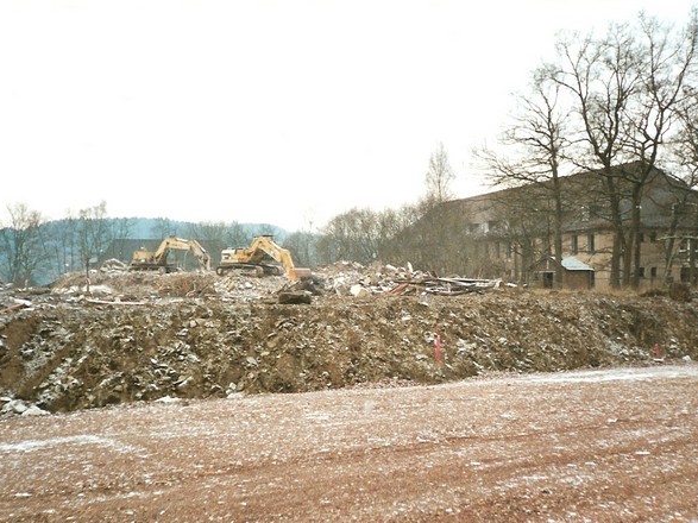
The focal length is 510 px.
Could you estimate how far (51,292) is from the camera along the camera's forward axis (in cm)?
2110

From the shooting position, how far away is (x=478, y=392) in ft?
32.3

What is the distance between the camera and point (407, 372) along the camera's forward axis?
11.8m

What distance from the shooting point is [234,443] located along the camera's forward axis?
646 cm

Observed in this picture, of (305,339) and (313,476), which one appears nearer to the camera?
(313,476)

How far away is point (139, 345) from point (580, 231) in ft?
152

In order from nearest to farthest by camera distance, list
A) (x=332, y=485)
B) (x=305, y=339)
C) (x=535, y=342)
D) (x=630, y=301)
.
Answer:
(x=332, y=485) → (x=305, y=339) → (x=535, y=342) → (x=630, y=301)

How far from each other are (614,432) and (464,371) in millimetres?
5736

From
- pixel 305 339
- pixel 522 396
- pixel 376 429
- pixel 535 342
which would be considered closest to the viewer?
pixel 376 429

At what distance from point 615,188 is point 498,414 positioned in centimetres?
2270

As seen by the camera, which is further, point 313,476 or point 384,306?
point 384,306

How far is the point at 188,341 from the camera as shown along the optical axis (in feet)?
37.8

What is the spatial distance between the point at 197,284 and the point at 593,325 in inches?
652

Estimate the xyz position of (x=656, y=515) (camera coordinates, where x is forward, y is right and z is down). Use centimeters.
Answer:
(438, 266, 219)

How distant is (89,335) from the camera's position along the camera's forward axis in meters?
11.0

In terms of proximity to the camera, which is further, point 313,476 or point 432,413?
point 432,413

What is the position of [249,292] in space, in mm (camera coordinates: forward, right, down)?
(22141, -4314, 1365)

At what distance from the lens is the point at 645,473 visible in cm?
529

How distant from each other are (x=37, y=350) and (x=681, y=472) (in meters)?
11.0

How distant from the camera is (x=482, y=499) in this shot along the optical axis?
4624 millimetres

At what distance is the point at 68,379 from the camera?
31.9ft

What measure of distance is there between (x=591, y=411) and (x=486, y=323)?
689 centimetres

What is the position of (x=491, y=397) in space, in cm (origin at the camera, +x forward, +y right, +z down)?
(927, 260, 248)
